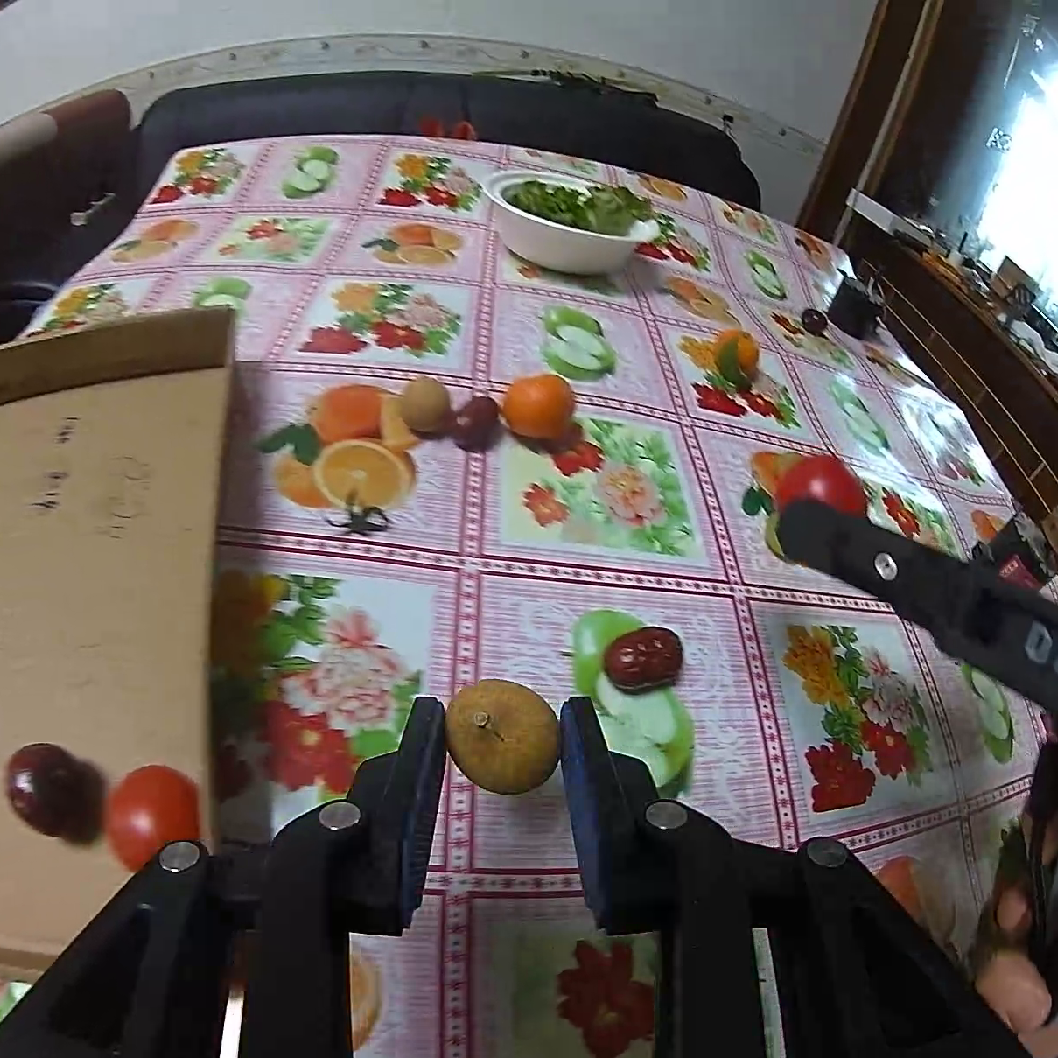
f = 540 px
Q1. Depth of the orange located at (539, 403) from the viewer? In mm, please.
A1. 242 mm or so.

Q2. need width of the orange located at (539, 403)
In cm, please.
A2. Probably around 3.5 cm.

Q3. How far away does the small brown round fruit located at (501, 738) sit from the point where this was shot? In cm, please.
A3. 11.1 cm or so.

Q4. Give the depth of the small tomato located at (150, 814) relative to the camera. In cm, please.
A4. Its depth is about 11.0 cm.

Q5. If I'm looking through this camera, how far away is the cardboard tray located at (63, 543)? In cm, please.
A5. 17.5 cm.

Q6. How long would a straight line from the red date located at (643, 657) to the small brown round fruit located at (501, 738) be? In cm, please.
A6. About 8.9 cm.

